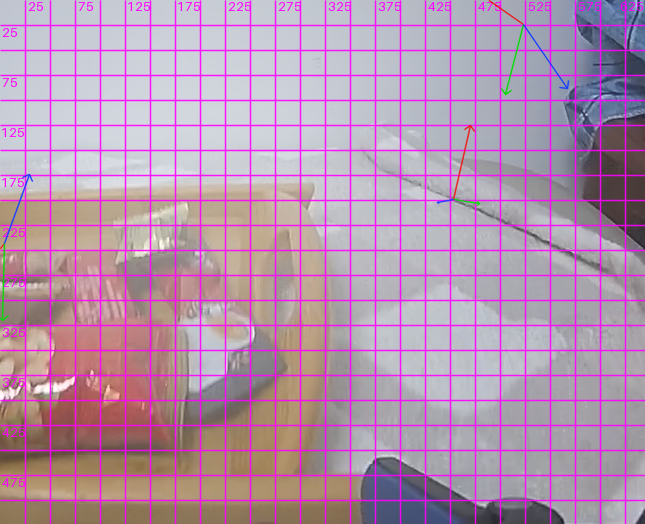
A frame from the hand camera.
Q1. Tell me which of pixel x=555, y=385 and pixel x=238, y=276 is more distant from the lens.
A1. pixel x=238, y=276

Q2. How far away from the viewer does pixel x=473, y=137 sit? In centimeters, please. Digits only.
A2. 69.5

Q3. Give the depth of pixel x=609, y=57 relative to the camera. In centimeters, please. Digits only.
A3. 59.0

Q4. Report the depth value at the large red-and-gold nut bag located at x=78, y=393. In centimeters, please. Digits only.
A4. 21.4

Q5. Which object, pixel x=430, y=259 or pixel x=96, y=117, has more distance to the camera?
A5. pixel x=96, y=117

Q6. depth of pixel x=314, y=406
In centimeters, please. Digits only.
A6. 22.6

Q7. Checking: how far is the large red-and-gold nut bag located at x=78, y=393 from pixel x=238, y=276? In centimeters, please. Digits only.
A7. 14.9

